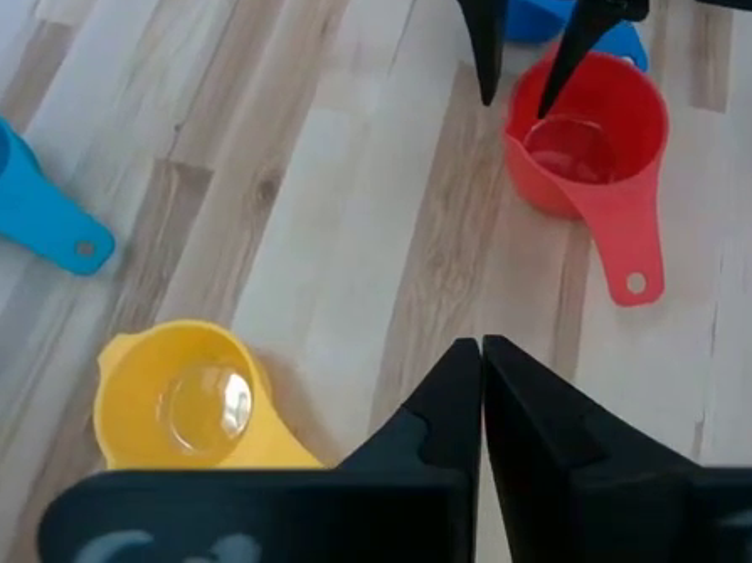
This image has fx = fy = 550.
> After turning the image a quarter turn counterclockwise, would the yellow measuring cup seen at (x=185, y=417) sit below or above the red measuring cup seen at (x=586, y=152)?
Below
> Would a person facing the camera see the yellow measuring cup seen at (x=185, y=417) to the left of the red measuring cup seen at (x=586, y=152)?
No
